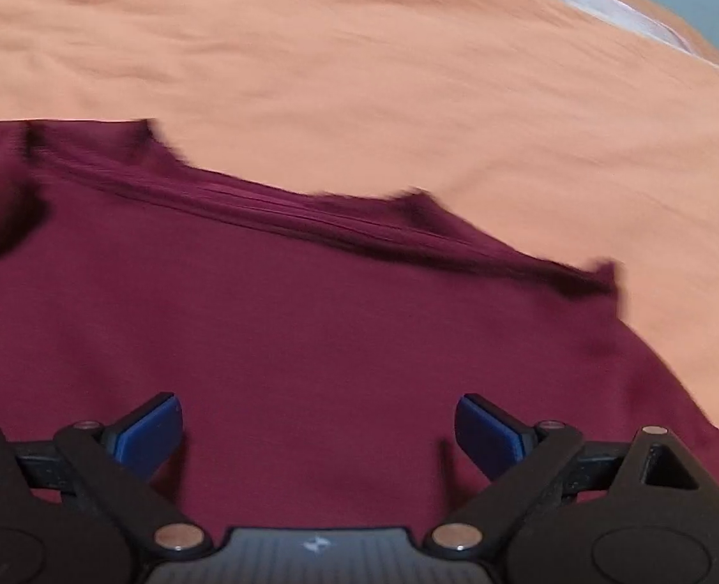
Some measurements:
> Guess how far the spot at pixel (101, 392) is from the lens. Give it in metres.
0.160
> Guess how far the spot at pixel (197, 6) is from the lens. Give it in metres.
0.323
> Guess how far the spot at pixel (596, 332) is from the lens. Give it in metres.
0.203
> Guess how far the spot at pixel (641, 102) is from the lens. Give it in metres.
0.343
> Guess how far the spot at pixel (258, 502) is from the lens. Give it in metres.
0.150
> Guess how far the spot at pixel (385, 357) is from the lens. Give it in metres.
0.191
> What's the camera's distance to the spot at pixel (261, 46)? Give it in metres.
0.306
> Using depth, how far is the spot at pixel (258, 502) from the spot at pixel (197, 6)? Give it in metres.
0.366
